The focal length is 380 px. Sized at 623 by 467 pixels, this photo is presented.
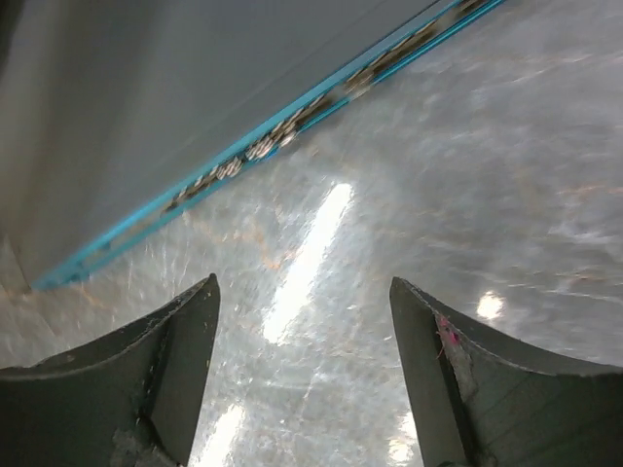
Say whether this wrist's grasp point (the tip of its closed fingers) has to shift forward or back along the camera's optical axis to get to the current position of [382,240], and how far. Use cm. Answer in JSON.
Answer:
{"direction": "forward", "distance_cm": 9.0}

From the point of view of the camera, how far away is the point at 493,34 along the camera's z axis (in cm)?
21.0

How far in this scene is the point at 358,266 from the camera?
9.67 inches

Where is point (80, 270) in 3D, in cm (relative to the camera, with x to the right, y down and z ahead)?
(-18.7, 3.0, 30.8)

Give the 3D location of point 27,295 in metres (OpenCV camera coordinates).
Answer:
(-0.272, 0.059, 0.363)

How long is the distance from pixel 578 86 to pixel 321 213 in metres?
0.158

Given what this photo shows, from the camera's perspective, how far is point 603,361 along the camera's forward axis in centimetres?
20.1

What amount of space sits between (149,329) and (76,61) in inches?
9.96

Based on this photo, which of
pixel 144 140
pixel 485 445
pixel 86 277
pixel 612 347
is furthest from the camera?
pixel 86 277

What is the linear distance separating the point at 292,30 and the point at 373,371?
0.210 metres

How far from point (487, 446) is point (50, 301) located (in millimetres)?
395

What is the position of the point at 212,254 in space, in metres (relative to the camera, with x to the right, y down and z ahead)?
(-0.072, 0.015, 0.285)

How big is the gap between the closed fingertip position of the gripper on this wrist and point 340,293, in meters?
0.106

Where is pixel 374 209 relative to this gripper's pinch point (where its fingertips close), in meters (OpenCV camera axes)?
(0.042, -0.036, 0.091)

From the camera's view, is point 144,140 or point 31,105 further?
point 31,105

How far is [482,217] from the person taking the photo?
21.8 cm

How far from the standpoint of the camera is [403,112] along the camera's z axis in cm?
23.0

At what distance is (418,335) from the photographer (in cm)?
11.4

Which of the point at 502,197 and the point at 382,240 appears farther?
the point at 382,240

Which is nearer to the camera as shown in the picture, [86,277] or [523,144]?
[523,144]

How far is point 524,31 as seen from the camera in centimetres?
20.5

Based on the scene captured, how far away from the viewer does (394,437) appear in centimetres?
24.4

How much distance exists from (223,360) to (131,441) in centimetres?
21.9

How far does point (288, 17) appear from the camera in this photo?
0.207 m

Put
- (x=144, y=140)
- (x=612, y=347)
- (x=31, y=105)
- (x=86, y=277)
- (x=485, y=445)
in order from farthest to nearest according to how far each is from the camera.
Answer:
1. (x=86, y=277)
2. (x=31, y=105)
3. (x=144, y=140)
4. (x=612, y=347)
5. (x=485, y=445)

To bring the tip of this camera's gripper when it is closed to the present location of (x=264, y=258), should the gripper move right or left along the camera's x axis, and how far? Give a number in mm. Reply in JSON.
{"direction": "left", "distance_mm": 30}
